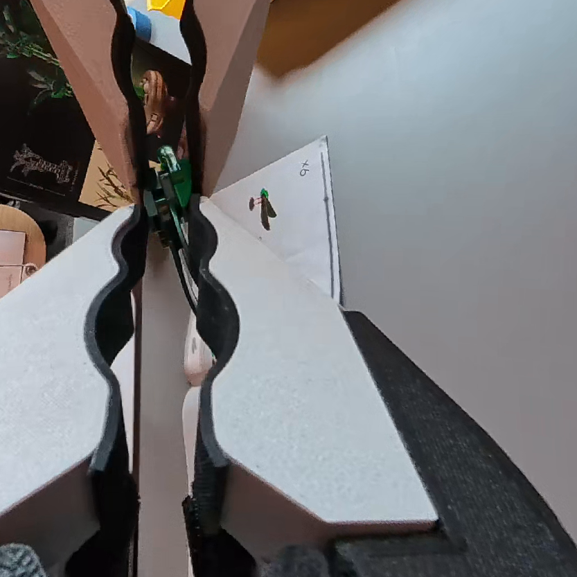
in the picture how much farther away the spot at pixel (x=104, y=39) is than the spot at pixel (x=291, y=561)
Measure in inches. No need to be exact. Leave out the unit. 3
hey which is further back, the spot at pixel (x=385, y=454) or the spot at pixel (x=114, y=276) spot at pixel (x=114, y=276)
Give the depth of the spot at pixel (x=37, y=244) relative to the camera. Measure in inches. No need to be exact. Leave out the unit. 21
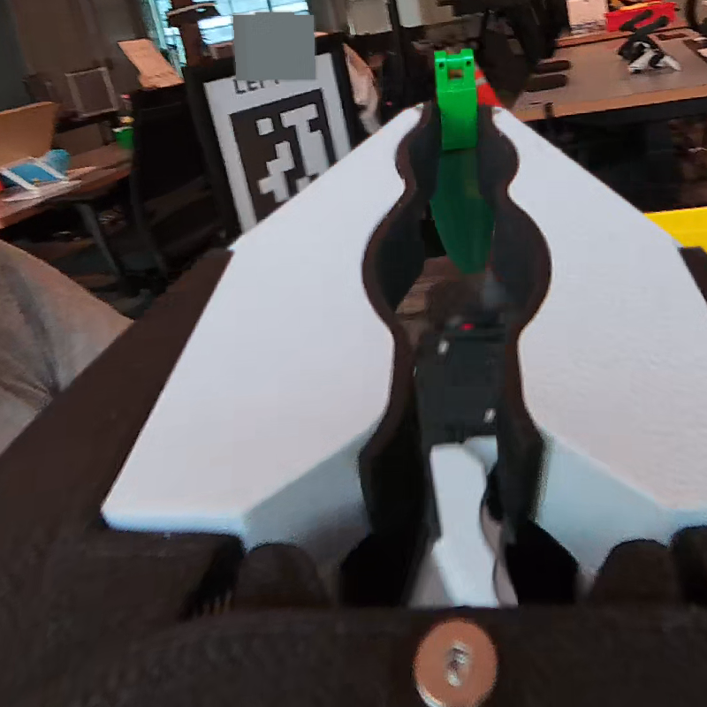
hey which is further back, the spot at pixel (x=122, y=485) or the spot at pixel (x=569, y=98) spot at pixel (x=569, y=98)
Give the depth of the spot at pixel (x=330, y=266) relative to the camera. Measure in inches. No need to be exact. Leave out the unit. 4
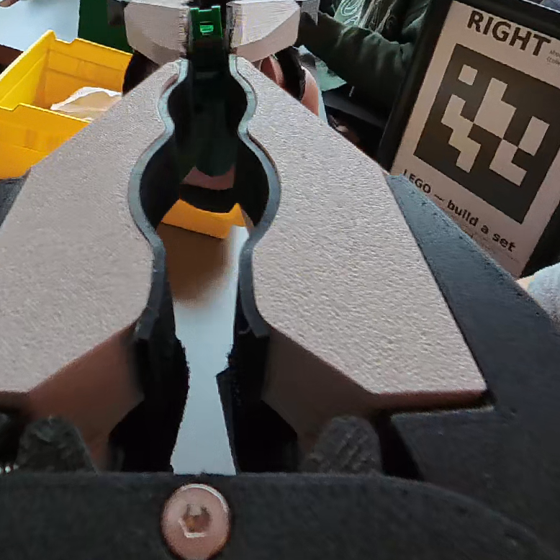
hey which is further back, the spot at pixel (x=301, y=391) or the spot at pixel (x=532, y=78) spot at pixel (x=532, y=78)
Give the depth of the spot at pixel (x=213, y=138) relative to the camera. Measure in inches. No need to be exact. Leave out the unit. 6
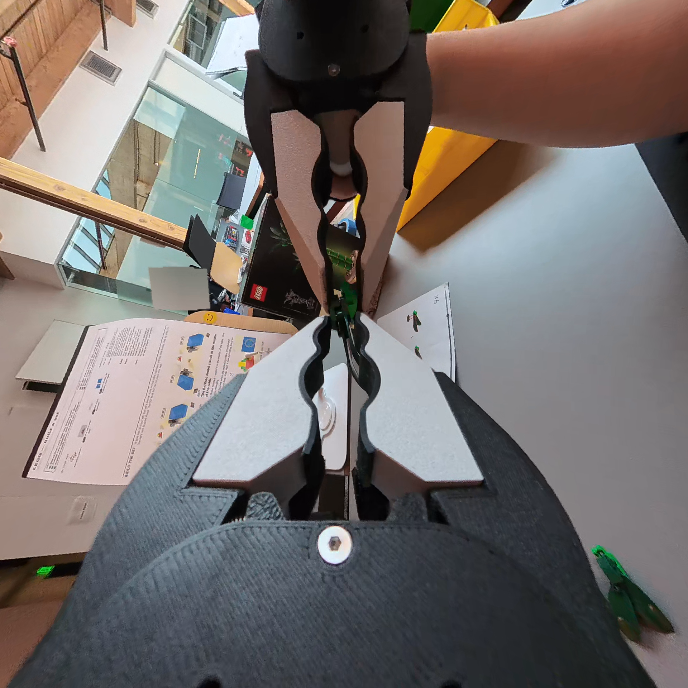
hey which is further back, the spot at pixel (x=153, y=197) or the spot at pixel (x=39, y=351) spot at pixel (x=153, y=197)
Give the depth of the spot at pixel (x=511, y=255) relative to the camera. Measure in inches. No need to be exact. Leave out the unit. 15
